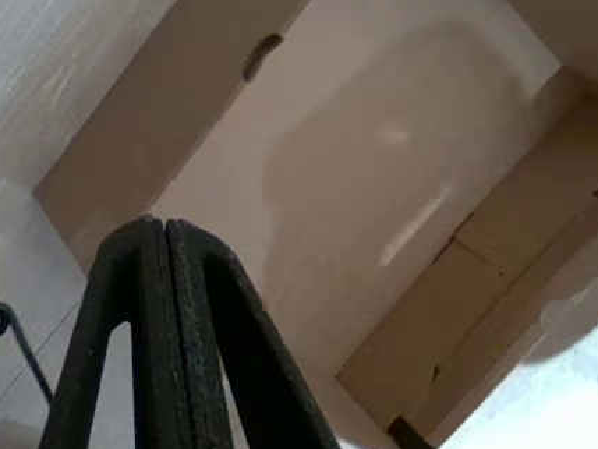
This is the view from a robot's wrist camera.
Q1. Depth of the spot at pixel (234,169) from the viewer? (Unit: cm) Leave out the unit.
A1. 65.7

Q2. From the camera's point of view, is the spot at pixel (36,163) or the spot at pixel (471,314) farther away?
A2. spot at pixel (471,314)

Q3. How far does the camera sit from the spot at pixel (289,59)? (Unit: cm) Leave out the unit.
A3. 64.1

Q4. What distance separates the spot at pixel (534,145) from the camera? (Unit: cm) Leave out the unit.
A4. 78.5

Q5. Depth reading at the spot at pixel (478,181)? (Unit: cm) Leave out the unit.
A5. 77.6

